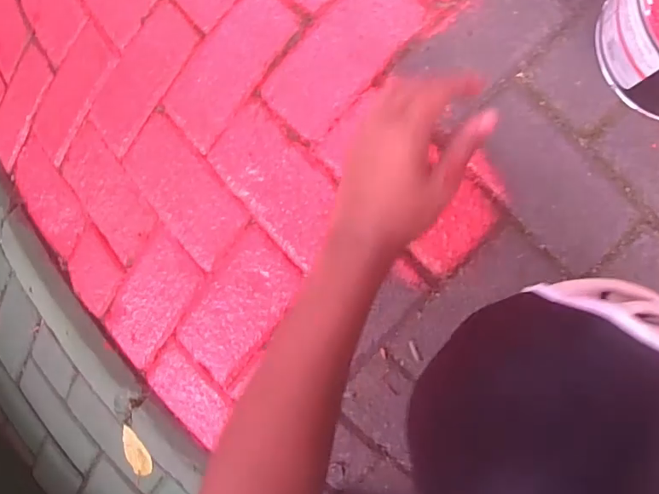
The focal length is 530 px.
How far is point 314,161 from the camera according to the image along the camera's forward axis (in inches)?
23.26

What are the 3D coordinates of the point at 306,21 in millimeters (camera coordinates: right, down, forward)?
(-41, -255, 571)

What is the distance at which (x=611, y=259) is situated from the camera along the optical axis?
49.0 centimetres

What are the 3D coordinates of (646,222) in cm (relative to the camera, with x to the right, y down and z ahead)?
(32.5, -2.4, 47.3)

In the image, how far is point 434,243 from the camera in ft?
1.83

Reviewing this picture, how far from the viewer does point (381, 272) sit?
1.116 feet

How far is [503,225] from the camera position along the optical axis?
53.2 cm

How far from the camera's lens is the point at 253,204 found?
0.63 m

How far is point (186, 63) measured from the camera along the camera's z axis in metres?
0.63

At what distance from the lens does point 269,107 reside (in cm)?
60.4

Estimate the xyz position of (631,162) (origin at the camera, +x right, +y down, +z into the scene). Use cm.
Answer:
(30.8, -8.9, 47.2)

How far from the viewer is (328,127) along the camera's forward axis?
579 millimetres
